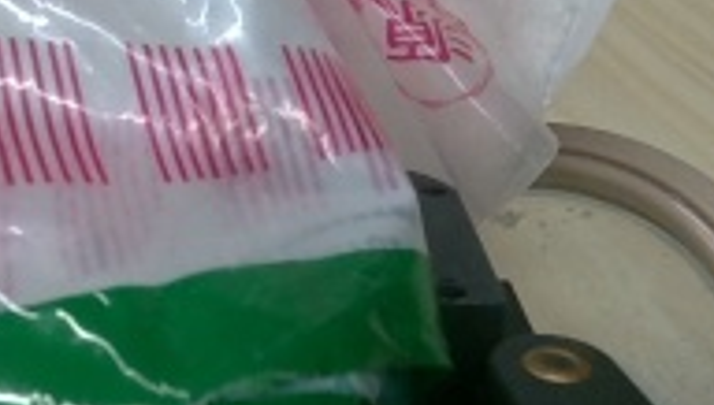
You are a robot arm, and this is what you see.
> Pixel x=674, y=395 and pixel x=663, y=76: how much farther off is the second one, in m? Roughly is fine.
Approximately 0.05 meters.
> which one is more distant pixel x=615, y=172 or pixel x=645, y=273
Pixel x=645, y=273.
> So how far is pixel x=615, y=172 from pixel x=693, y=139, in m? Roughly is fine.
Approximately 0.14 meters.
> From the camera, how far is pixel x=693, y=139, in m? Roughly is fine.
Approximately 0.24 meters.
